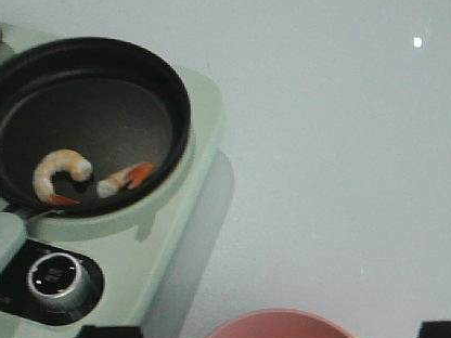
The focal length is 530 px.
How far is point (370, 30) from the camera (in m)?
0.594
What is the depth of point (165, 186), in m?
0.390
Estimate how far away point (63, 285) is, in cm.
32.6
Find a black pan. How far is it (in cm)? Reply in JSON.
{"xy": [103, 99], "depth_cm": 44.1}
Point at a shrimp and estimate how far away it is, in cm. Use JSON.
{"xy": [129, 177], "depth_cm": 38.3}
